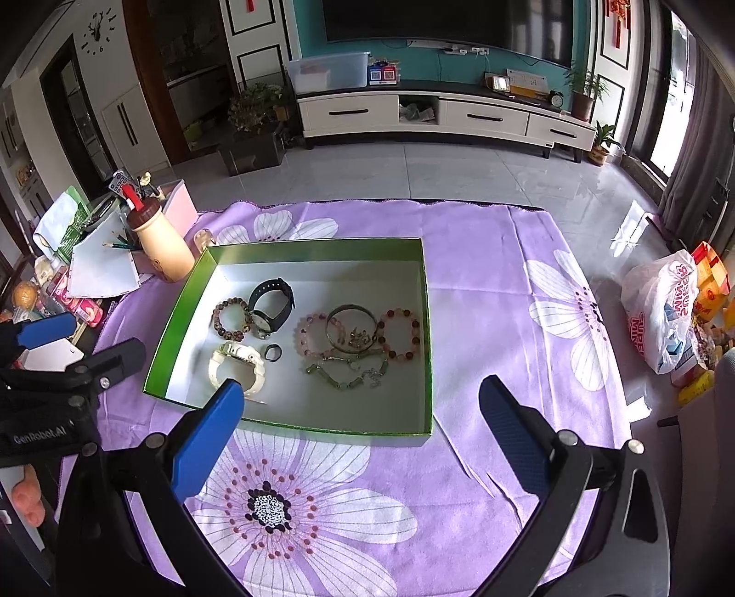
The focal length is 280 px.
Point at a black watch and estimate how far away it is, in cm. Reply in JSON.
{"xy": [264, 326], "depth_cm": 31.9}
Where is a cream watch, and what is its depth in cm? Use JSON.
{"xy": [243, 353], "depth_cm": 27.1}
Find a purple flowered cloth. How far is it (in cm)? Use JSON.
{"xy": [302, 517], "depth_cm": 20.3}
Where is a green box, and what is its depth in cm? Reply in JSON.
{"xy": [381, 274], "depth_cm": 34.9}
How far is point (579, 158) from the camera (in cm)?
146.7
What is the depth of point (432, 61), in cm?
133.1
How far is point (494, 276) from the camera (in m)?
0.35
